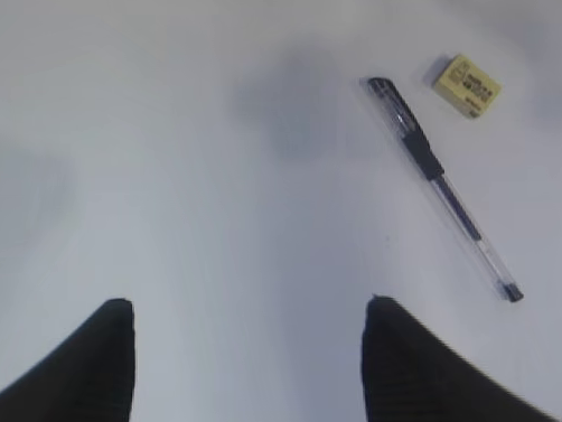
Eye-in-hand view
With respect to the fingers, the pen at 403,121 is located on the right.
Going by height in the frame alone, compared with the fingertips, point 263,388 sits lower.
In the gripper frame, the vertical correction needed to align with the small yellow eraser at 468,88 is 1.4cm up.
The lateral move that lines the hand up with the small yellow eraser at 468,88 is 12.9cm to the right.
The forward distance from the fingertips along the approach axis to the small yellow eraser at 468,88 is 21.9cm.
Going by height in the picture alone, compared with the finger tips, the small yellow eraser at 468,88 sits higher.
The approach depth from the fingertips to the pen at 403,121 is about 21.2cm.
